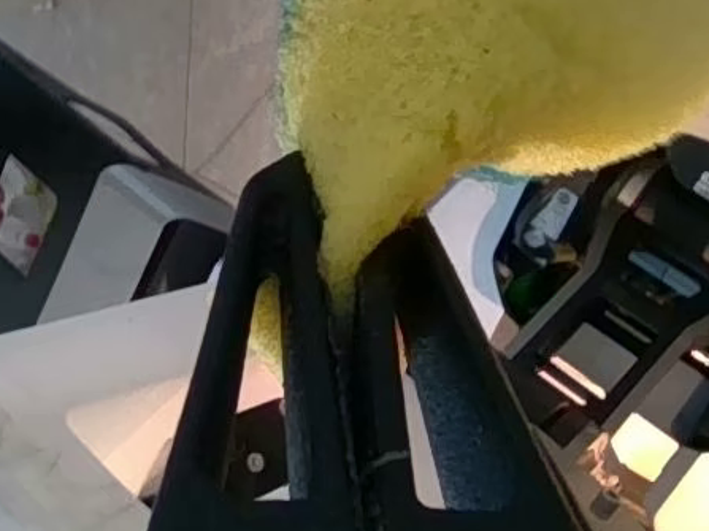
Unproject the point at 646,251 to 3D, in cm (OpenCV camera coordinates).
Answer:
(28.5, -1.5, 106.4)

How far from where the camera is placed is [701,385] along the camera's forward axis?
1.174m

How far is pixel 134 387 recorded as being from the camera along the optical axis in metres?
0.361

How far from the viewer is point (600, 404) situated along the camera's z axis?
959 millimetres

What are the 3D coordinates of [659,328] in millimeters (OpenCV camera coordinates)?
(290, 61, 1040)

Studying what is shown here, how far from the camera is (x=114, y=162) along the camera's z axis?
0.544 meters

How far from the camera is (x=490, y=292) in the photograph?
45.92 inches

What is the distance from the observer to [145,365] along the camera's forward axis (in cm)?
37.6

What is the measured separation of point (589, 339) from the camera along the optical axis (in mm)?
1053

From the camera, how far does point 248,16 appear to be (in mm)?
1585

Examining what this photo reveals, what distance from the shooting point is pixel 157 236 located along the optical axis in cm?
51.9

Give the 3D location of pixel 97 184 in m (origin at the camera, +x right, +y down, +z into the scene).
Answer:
(-0.140, -0.044, 0.541)
